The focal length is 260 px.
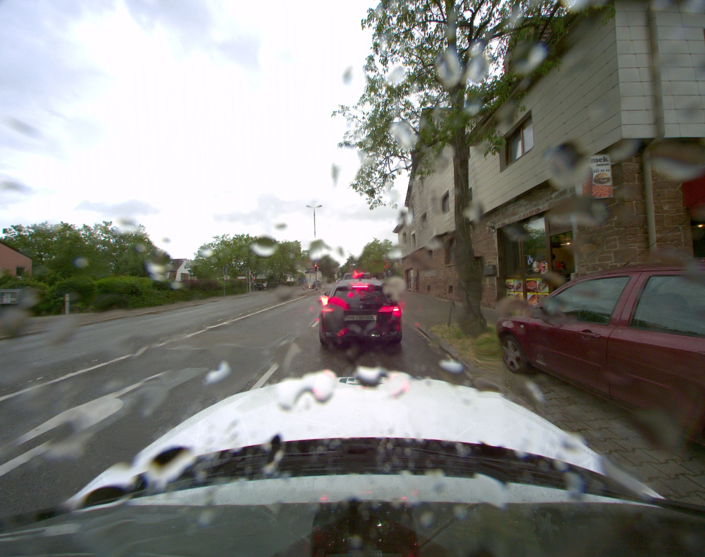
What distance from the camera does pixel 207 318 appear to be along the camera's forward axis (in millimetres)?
10721

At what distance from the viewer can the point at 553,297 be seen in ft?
10.3

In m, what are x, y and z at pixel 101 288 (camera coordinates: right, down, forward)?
(-15.97, 0.74, 16.43)

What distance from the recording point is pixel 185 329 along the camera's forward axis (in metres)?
8.24

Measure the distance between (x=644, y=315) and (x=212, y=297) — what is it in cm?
2993

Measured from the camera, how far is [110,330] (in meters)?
9.10

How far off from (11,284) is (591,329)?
31613 millimetres

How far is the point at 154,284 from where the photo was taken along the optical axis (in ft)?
65.4

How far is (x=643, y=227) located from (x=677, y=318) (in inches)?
174

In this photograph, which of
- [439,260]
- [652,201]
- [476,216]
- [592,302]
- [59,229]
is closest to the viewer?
[592,302]

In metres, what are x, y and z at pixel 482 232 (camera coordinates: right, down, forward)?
(5.10, -1.78, 10.72)

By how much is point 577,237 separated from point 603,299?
4.83 meters

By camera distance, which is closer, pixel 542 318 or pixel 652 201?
pixel 542 318

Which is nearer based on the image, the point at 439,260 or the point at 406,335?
the point at 406,335

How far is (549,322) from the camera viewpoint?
3.10m

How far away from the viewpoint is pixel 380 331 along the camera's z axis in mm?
5444

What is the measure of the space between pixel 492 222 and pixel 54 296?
24.9m

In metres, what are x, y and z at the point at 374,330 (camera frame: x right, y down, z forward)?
(0.35, 1.06, 5.34)

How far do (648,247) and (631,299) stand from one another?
4431 mm

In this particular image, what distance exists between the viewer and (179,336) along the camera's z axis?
726 centimetres

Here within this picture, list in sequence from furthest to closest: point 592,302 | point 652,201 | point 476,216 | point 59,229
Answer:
point 59,229 → point 476,216 → point 652,201 → point 592,302

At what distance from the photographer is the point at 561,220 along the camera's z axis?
714cm

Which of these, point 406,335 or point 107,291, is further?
point 107,291
